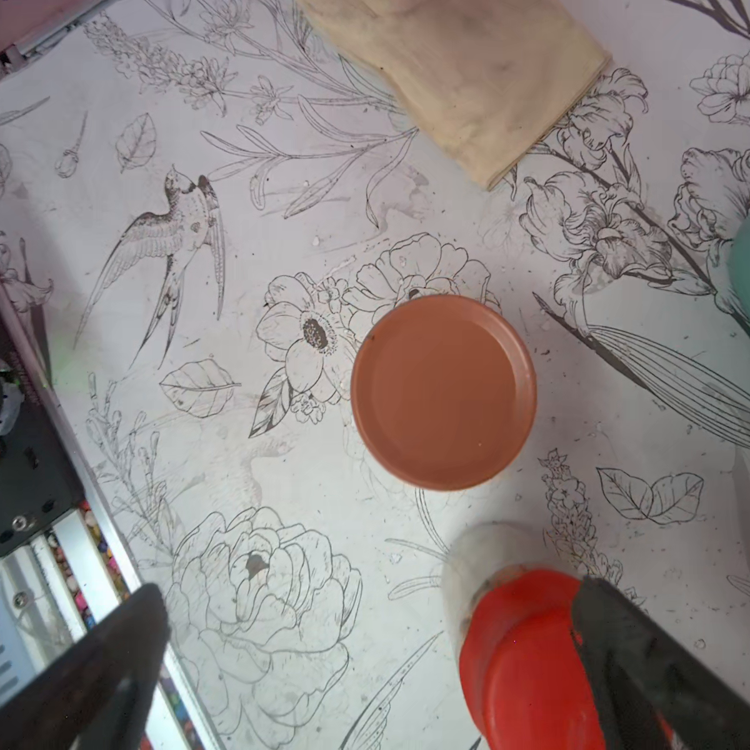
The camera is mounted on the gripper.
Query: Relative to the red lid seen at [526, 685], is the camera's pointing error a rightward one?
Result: No.
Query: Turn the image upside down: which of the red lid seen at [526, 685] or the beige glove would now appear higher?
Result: The red lid.
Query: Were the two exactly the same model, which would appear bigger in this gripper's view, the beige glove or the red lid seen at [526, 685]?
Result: The red lid.
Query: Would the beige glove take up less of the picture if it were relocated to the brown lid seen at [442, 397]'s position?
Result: No.
